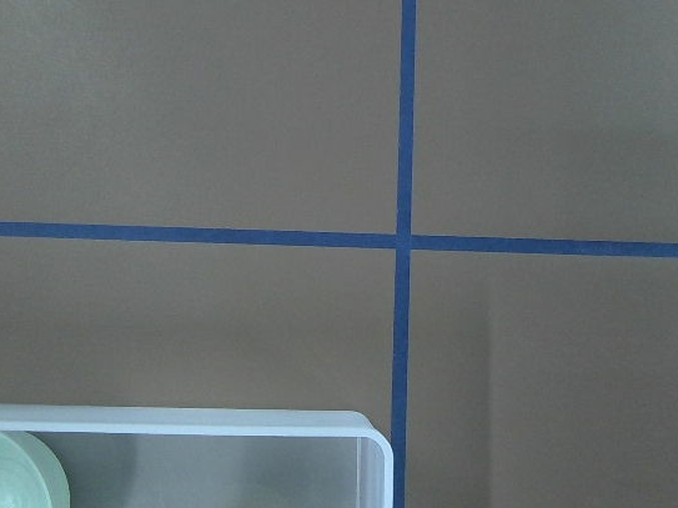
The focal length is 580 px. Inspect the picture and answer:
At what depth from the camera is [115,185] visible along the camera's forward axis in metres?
0.398

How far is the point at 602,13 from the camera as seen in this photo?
0.398 m

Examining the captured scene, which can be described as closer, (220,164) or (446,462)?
(446,462)

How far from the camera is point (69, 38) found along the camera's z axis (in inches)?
16.13

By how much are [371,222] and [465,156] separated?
0.256 feet

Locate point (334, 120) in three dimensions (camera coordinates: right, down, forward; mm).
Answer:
(-3, -92, 398)

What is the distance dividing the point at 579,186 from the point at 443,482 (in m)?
0.215

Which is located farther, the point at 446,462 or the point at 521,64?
the point at 521,64

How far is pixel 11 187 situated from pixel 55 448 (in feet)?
0.581

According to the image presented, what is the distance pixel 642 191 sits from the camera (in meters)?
0.386

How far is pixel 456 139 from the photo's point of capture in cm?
39.4

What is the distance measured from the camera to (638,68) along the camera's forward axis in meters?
0.394

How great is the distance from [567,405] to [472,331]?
0.077m

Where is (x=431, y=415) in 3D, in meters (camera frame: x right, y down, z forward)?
(0.060, 0.105, 0.376)

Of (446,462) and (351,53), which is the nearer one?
(446,462)

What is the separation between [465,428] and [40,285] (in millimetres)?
297

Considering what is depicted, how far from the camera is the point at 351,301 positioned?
1.264 ft

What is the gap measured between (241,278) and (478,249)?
0.160m

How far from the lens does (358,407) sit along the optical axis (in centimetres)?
37.9

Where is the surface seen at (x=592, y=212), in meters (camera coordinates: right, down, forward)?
(0.170, -0.028, 0.385)

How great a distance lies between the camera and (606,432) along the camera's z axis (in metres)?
0.371
